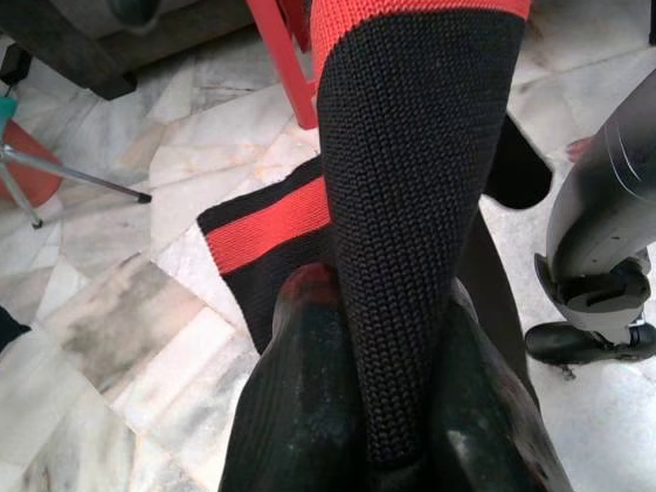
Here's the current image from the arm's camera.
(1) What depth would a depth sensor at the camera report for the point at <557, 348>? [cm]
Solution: 71.9
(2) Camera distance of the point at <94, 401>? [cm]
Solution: 101.5
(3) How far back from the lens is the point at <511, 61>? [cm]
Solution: 7.1
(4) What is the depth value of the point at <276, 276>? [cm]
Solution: 11.7
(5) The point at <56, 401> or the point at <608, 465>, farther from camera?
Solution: point at <56, 401>
